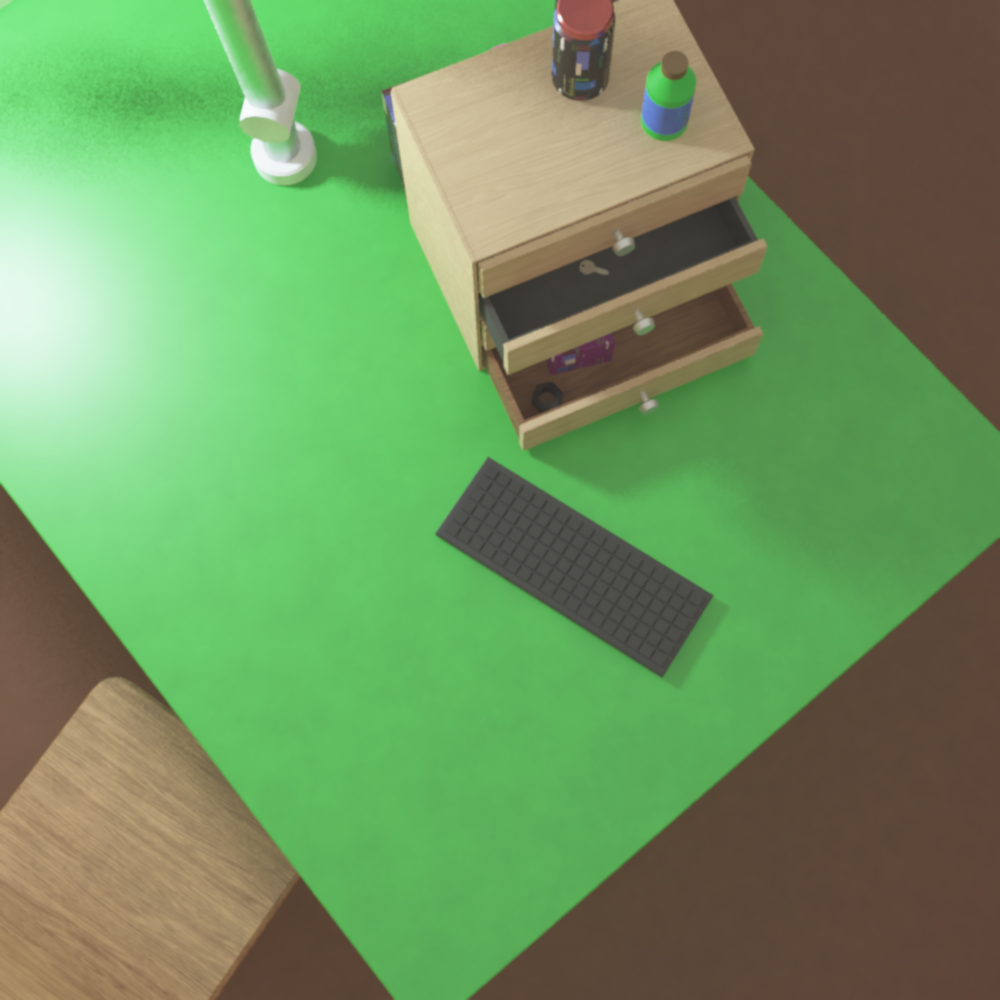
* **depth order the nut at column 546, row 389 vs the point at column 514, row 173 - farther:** The nut at column 546, row 389
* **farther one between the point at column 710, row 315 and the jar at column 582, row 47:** The point at column 710, row 315
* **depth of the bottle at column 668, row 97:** 1.7 m
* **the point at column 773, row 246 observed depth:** 2.1 m
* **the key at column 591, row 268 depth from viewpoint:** 1.9 m
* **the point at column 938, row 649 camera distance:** 2.8 m
